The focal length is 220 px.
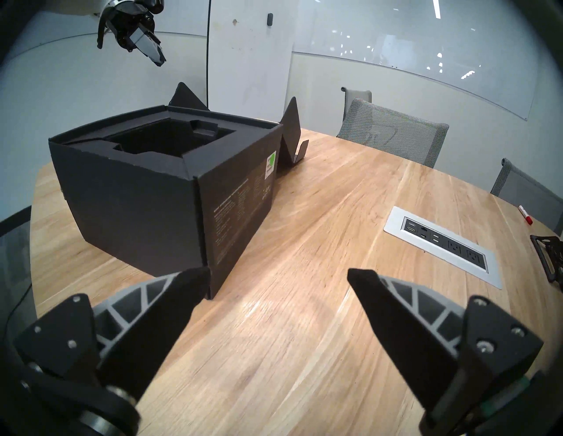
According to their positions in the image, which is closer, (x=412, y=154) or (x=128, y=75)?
(x=412, y=154)

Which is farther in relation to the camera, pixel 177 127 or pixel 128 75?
pixel 128 75

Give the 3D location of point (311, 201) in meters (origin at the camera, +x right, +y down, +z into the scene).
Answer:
(0.069, -0.023, 0.445)

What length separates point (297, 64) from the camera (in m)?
2.523

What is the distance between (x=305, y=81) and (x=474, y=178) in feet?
7.366

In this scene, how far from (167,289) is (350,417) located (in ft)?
0.652

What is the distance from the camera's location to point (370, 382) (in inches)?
7.06

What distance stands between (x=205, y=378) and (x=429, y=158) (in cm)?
104.2

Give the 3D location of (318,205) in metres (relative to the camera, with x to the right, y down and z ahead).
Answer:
(0.081, -0.014, 0.434)

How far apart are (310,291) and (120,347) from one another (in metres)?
0.235

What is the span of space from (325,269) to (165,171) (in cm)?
23.3

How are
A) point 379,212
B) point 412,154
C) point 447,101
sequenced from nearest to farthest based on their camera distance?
1. point 379,212
2. point 412,154
3. point 447,101

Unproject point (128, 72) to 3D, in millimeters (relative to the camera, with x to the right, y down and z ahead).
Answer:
(-1174, -1092, 1418)

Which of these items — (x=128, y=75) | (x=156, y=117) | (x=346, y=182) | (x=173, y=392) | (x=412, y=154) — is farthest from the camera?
(x=128, y=75)

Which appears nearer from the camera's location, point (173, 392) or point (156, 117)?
point (173, 392)

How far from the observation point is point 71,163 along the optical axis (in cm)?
18.9

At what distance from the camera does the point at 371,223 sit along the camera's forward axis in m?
0.406

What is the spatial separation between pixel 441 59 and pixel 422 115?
0.603 metres

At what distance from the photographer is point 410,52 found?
6.000 feet

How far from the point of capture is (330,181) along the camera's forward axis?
538 millimetres

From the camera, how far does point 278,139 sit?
31.1 cm

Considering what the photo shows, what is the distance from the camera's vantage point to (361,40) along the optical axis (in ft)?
6.698

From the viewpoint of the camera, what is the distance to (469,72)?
5.183ft
